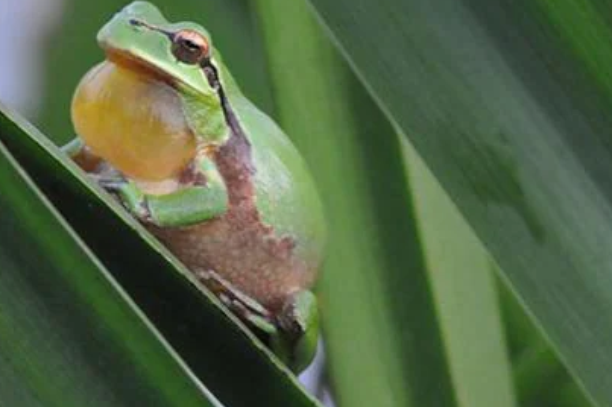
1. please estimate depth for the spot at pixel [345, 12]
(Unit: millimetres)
roughly 177 mm
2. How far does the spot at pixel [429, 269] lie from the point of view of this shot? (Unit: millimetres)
roughly 222 mm
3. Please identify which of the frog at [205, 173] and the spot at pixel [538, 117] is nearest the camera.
the spot at pixel [538, 117]
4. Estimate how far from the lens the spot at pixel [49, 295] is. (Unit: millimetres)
roughly 171 mm
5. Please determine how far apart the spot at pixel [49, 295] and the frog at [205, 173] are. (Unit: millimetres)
roughly 78 mm
